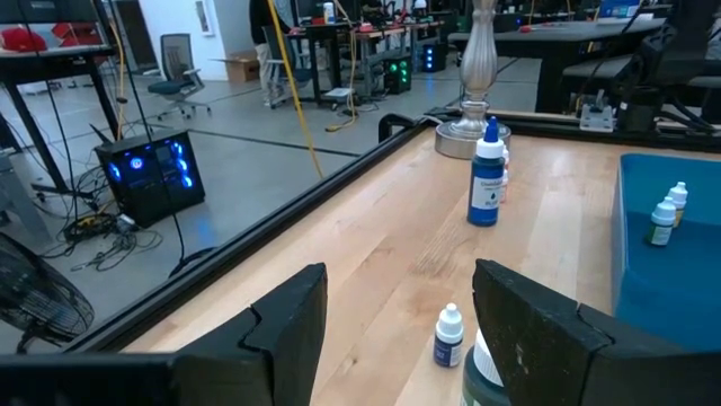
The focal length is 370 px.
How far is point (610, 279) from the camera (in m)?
0.316
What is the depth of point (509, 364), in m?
0.083
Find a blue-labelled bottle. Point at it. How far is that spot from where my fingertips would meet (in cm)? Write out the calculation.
Where the fingertips would meet: at (397, 270), depth: about 11.0 cm
Blue-labelled bottle: at (487, 174), depth: about 38.5 cm
Ahead = object depth - fingertip depth = 38.5 - 11.0 = 27.5 cm
Right of the fingertips: about 12.1 cm
Down from the fingertips: about -5.3 cm
Straight-line distance = sqrt(ahead^2 + right^2 + down^2) = sqrt(27.5^2 + 12.1^2 + (-5.3)^2) = 30.5 cm
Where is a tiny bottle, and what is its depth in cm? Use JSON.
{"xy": [677, 193], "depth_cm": 35.9}
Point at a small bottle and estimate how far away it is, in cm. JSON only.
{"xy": [448, 326], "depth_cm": 23.4}
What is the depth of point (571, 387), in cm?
6.2
